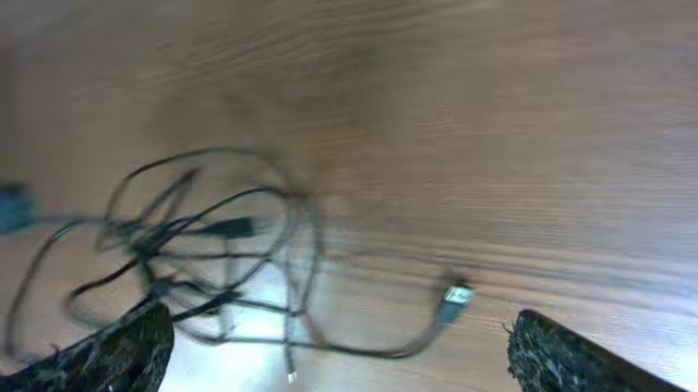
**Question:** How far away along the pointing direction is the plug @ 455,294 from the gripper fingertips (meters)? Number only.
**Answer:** 0.111

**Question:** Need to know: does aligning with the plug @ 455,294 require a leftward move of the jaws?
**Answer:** no

